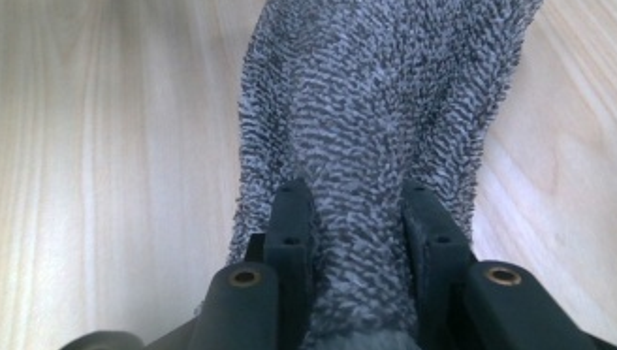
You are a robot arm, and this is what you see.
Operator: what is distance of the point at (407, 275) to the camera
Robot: Approximately 7.4 centimetres.
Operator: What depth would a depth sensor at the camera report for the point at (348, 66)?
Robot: About 9.4 centimetres.
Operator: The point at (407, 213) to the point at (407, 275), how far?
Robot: ~1.2 centimetres
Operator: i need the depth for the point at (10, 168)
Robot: It's roughly 17.3 centimetres from the lens.
